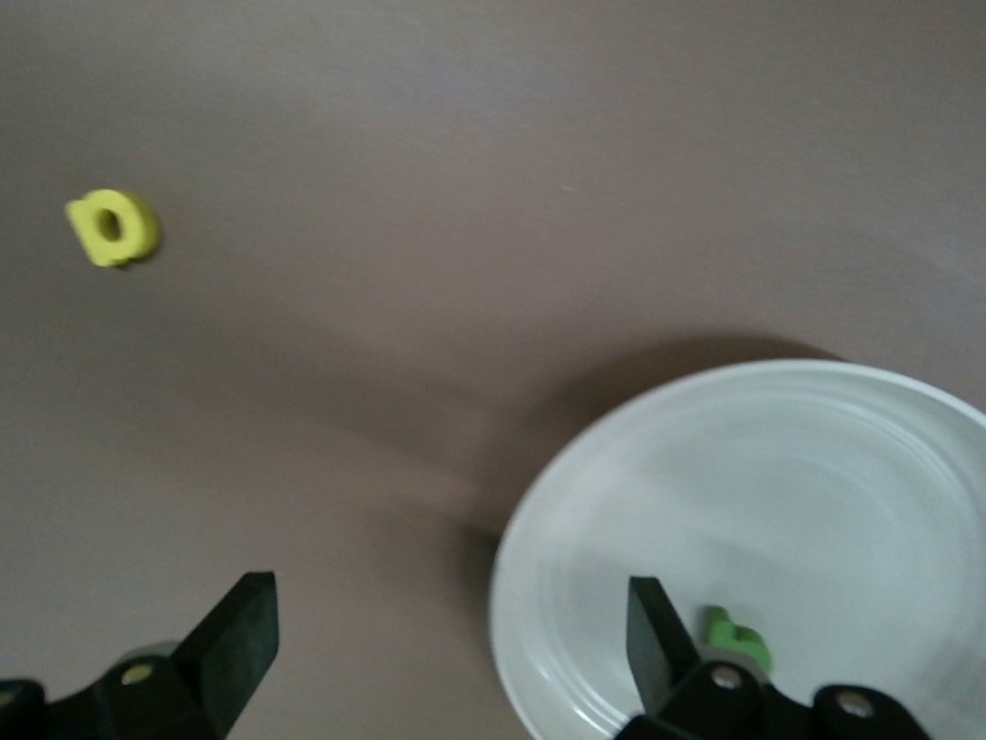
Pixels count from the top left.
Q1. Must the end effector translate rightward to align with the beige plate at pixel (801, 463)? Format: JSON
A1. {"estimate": true}

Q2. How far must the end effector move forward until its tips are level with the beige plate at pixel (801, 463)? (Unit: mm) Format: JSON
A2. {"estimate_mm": 52}

